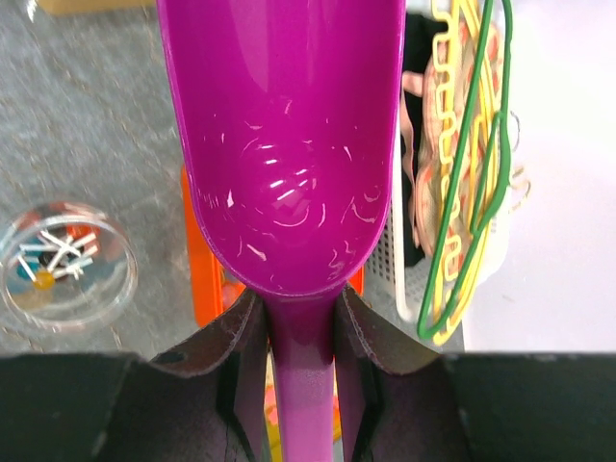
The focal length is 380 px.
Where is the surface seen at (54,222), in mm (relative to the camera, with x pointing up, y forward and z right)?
(7, 277, -187)

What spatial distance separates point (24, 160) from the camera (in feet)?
0.897

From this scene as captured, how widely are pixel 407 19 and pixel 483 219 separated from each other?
0.823ft

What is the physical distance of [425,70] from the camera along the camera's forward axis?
0.402 m

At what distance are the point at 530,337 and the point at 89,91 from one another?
0.734 meters

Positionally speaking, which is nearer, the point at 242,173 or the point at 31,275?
the point at 242,173

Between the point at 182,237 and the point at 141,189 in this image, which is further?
the point at 182,237

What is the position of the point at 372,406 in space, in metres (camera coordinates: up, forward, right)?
(-0.027, 0.058, 0.010)

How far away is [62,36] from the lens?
27.6 centimetres

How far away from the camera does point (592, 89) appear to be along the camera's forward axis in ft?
1.480

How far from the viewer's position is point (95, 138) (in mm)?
300

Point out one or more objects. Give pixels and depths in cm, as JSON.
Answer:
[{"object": "purple scoop", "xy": [289, 144], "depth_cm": 11.1}]

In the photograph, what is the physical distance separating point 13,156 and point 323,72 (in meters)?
0.271

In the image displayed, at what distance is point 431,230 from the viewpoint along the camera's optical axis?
0.439m

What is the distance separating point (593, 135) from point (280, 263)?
0.529 meters

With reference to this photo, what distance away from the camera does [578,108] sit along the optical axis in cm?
46.9

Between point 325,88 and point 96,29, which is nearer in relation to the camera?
point 325,88

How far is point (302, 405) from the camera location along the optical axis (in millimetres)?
131
